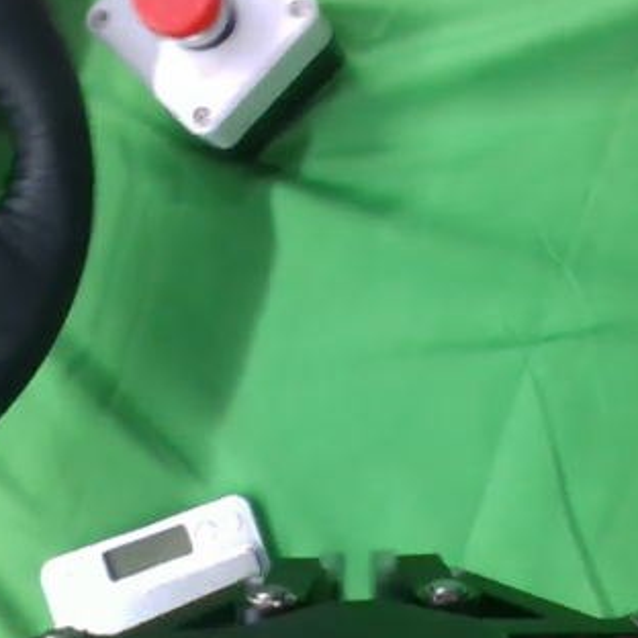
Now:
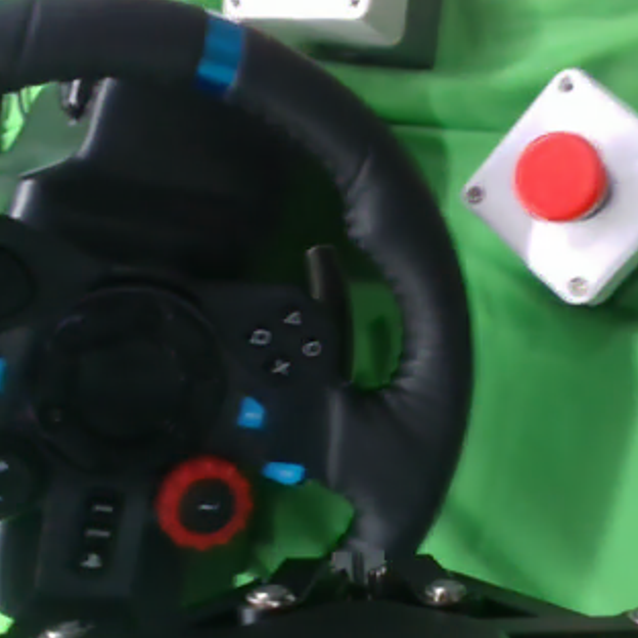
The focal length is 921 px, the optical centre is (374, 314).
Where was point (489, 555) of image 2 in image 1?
[121, 408]
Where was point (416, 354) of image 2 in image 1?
[26, 173]
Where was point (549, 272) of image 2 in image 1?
[174, 102]
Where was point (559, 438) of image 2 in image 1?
[196, 291]
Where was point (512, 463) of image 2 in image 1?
[149, 317]
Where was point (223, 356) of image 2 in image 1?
out of view
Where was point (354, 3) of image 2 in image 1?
out of view
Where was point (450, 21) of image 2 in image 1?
out of view
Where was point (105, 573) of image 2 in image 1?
out of view
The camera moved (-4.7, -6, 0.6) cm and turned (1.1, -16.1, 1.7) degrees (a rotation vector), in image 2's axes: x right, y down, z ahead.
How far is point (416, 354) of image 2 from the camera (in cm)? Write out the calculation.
In image 1: (26, 173)
Lens distortion: small
With the camera's turn undone = (26, 173) rotated by (-1.1, 16.1, -1.7) degrees = (297, 205)
Parallax in y = 205 − 354 = -149 px
Pixels from centre = 205 − 314 = -109 px
Depth = (focal length × move down − pixels from centre × move ahead) ÷ parallax = (921 × (-6) − (-109) × 0.6) ÷ (-149) = (-5526 − (-65.4)) ÷ (-149) = -5460.6 ÷ (-149) = 36.6 cm
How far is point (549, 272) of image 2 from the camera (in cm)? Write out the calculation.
In image 1: (174, 102)
Lens distortion: small
With the camera's turn undone = (174, 102) rotated by (-1.1, 16.1, -1.7) degrees = (430, 127)
Parallax in y = 127 − 272 = -145 px
Pixels from centre = 127 − 314 = -187 px
Depth = (focal length × move down − pixels from centre × move ahead) ÷ parallax = (921 × (-6) − (-187) × 0.6) ÷ (-145) = (-5526 − (-112.2)) ÷ (-145) = -5413.8 ÷ (-145) = 37.3 cm
